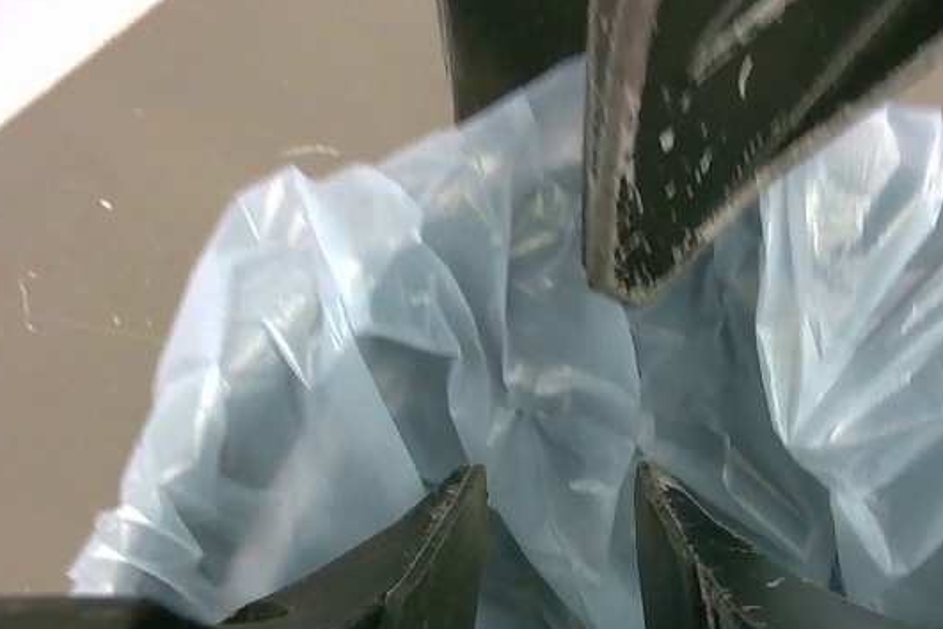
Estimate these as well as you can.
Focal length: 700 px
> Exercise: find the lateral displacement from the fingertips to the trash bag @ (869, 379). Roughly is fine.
6 cm right.
